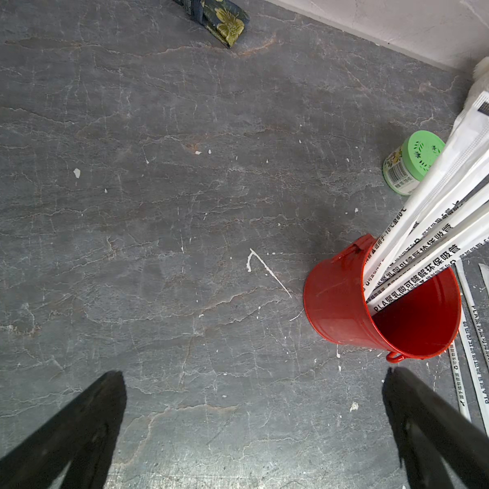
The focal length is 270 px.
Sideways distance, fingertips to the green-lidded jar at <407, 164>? right 7.6 inches
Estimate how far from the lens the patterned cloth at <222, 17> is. 14.2 inches
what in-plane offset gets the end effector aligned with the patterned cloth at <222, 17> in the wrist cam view left 1.7 inches, up 6.4 inches
